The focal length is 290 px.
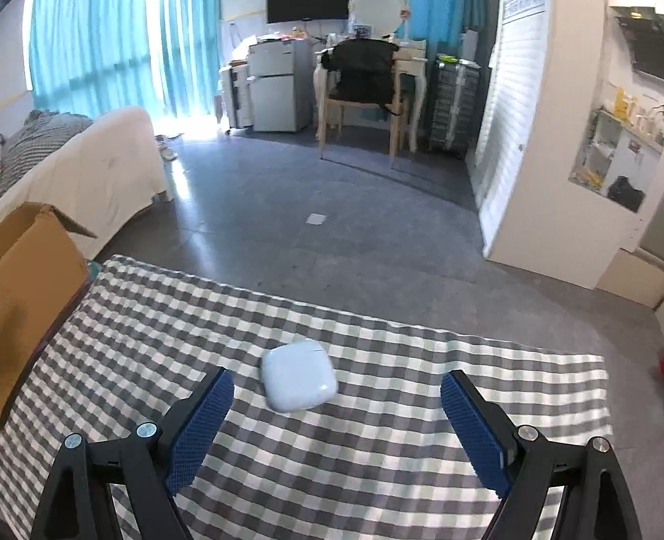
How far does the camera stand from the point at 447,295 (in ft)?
3.05

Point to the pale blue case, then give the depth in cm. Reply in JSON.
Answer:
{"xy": [299, 376], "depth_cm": 18.1}

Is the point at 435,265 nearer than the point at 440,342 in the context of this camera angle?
No

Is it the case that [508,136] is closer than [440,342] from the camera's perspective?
No

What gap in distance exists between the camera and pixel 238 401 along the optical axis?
18.4 centimetres

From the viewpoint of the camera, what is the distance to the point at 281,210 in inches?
51.41

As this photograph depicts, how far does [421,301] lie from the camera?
913 mm

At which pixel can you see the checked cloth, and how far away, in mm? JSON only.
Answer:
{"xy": [386, 470], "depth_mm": 149}

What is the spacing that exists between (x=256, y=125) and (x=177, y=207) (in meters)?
1.18

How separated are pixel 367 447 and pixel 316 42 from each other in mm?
2650

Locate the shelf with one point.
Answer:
(622, 153)

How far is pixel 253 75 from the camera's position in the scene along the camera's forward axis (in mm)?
1865

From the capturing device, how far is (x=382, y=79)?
49.84 inches

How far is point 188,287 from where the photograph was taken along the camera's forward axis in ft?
0.84

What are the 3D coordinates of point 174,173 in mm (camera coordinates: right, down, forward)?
(-1116, -701, 1781)

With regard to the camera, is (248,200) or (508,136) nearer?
(508,136)

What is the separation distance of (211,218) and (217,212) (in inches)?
2.34

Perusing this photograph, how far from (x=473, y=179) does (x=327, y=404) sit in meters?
1.73

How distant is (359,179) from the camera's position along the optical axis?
5.041 feet

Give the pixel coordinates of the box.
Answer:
(12, 305)

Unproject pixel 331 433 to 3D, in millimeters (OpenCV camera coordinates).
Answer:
(0, 106, 169)
